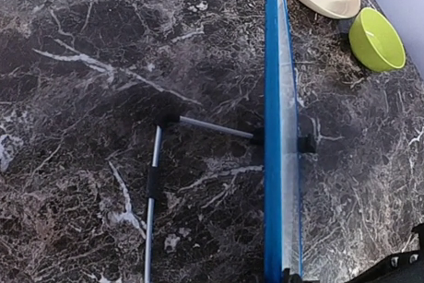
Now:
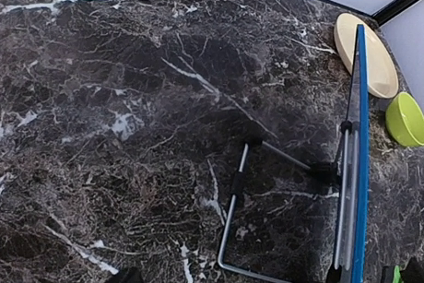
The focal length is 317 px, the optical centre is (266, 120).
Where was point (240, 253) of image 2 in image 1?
[175, 267]
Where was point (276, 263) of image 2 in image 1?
[225, 266]
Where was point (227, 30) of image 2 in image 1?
out of view
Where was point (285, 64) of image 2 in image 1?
[203, 6]
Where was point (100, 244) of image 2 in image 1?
out of view
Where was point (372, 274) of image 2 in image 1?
[358, 239]
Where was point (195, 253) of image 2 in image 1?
[119, 282]
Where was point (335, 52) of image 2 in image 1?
out of view
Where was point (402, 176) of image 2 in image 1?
[380, 108]
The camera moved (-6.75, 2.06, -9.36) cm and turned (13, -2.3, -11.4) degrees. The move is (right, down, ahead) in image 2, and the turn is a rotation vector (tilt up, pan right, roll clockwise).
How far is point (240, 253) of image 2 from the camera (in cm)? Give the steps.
In image 1: (175, 267)
Lens distortion: too large to triangulate
Estimated depth ≈ 30.1 cm
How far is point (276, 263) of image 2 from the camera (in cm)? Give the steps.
In image 1: (225, 266)
Lens distortion: too large to triangulate
Estimated depth ≈ 32.0 cm
